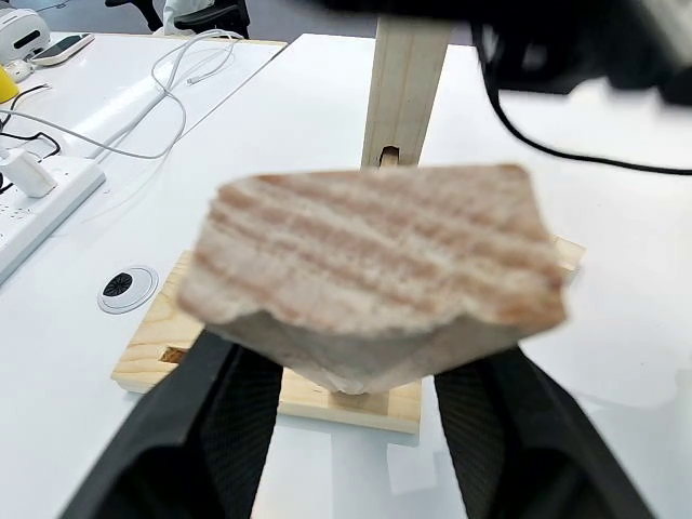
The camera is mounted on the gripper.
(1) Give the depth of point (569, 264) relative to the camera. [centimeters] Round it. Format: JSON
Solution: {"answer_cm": 29}
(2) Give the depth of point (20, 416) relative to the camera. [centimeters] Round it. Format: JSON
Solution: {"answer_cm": 27}
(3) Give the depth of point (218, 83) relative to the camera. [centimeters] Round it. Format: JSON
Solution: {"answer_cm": 58}
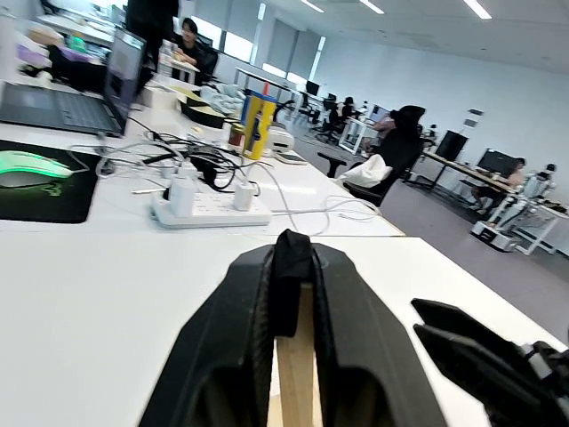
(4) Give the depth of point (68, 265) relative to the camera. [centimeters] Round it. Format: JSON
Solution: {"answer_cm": 33}
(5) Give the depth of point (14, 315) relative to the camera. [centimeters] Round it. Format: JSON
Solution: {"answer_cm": 26}
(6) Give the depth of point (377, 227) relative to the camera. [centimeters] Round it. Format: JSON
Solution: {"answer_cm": 77}
